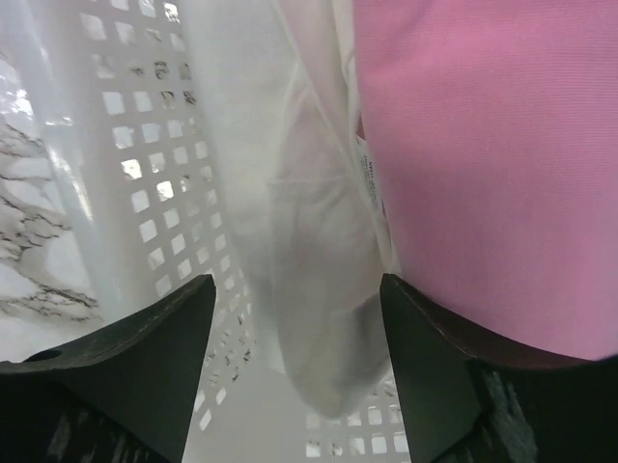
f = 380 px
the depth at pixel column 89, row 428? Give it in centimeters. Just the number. 6.7
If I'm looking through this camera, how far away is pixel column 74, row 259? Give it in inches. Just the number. 9.1
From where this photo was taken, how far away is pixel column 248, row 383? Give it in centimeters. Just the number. 26.0
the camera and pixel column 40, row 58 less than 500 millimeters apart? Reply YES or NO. YES
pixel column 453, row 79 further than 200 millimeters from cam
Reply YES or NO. NO
